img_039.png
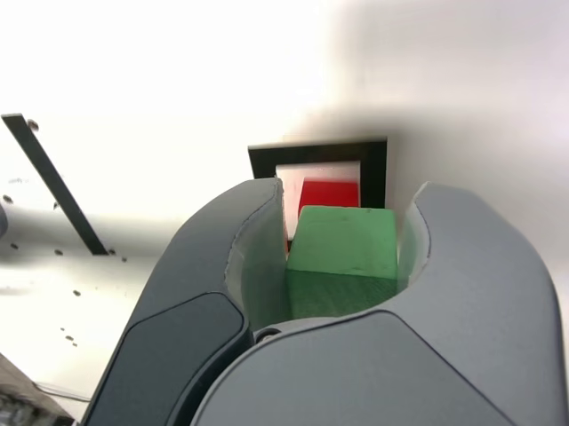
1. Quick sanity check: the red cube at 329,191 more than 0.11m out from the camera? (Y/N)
Y
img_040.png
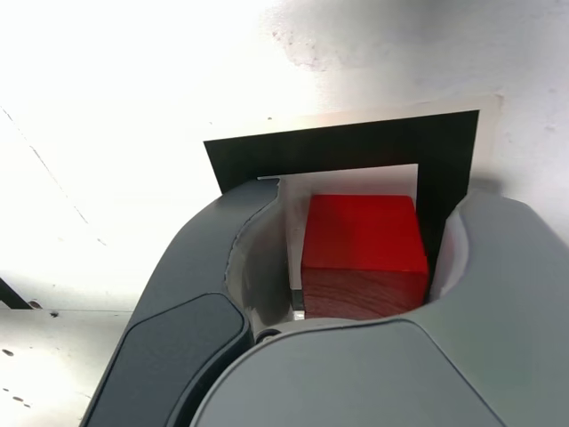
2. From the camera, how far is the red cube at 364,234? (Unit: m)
0.122m
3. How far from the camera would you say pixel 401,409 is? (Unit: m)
0.049m
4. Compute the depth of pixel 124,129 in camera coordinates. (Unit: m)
0.137m
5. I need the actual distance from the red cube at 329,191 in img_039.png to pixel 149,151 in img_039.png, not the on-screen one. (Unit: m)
0.141m
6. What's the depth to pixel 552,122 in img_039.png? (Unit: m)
0.208m
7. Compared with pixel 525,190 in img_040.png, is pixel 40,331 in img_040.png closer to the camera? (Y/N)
N
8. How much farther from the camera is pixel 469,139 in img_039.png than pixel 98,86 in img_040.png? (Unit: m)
0.095m
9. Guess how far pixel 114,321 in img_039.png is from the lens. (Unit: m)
0.428m
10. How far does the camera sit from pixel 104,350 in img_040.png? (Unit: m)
0.264m
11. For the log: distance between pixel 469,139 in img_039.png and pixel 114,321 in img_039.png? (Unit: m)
0.428m
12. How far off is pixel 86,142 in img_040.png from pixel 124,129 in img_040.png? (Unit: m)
0.021m
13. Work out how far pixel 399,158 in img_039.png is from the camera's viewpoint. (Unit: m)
0.238m
